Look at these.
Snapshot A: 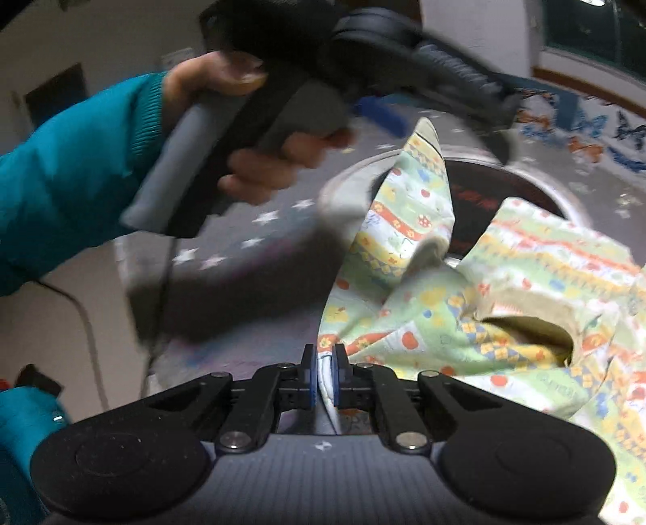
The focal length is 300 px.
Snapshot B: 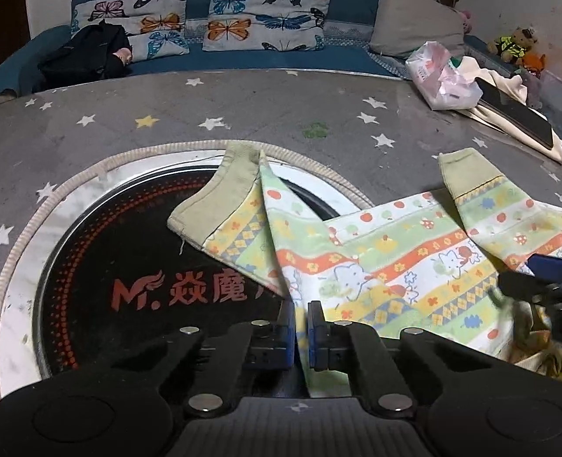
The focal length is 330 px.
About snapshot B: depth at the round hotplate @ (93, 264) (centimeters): 20.1
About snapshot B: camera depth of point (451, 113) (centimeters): 40.7
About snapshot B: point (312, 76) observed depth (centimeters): 42.4
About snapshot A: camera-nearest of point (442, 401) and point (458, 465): point (458, 465)
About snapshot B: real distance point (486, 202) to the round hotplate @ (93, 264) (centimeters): 31.1
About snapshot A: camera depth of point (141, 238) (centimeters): 33.8
